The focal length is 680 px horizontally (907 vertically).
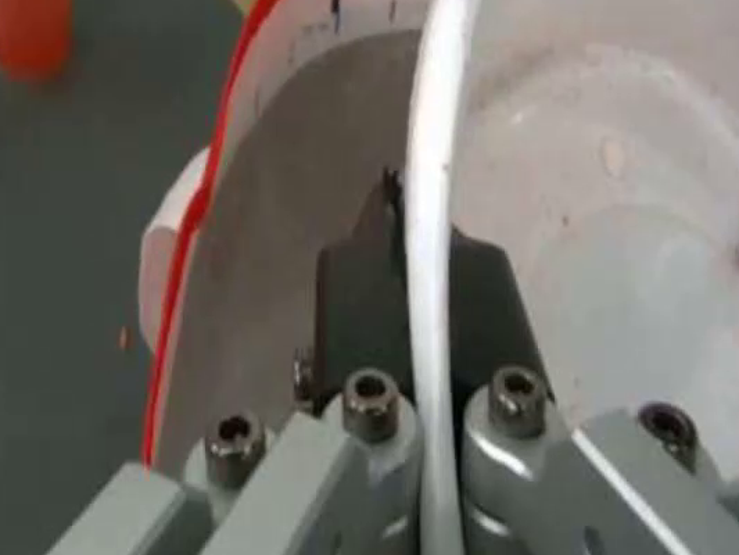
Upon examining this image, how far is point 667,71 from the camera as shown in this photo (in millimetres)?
203

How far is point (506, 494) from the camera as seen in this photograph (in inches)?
3.58

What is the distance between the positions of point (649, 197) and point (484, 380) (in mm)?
120

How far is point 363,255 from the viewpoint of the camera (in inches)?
4.83

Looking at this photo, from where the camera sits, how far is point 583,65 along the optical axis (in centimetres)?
19.5

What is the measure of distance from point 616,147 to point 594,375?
0.169 ft

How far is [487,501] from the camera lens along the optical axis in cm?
9.4

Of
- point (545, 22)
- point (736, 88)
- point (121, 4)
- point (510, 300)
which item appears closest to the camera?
point (510, 300)

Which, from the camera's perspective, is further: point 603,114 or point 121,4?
point 121,4

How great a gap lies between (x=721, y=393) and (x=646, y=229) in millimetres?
39

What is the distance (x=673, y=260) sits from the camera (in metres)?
0.197

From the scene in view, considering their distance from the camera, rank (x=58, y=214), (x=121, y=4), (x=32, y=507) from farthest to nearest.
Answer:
(x=121, y=4), (x=58, y=214), (x=32, y=507)

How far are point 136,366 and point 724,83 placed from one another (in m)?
0.333

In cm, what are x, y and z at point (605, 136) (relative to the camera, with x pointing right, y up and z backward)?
(6.8, 3.1, -19.7)

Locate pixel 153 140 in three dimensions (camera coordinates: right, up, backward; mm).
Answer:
(-159, 76, -484)

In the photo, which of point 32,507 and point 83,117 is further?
point 83,117

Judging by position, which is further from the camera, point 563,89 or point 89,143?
point 89,143

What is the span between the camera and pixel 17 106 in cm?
46.3

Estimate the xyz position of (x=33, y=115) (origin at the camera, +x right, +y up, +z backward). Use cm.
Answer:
(-24.0, 8.7, -46.3)

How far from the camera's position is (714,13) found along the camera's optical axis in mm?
195

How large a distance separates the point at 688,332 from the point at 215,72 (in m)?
0.422

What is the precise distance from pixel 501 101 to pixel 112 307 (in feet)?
1.028

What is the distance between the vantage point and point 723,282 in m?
0.200
